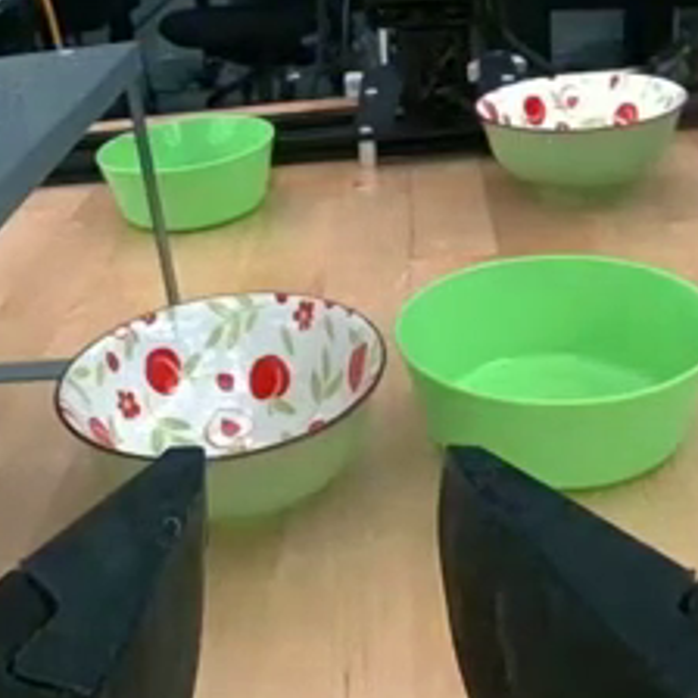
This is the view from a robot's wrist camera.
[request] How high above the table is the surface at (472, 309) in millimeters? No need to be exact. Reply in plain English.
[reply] Its height is 31 millimetres.
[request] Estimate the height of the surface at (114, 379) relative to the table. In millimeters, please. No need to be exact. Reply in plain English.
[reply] Its height is 42 millimetres.
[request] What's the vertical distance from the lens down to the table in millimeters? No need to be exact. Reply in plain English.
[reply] The camera is at 234 millimetres.
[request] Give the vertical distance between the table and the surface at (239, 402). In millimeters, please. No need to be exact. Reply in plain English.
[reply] It's 18 millimetres up.
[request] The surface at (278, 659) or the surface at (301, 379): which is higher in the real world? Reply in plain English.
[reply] The surface at (301, 379) is higher.
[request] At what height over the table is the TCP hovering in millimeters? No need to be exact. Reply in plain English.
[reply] The tips are 168 millimetres up.
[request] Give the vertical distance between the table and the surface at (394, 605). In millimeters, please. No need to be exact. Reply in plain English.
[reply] It's 0 millimetres up.
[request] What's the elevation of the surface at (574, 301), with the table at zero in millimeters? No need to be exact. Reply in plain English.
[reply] Its height is 29 millimetres.
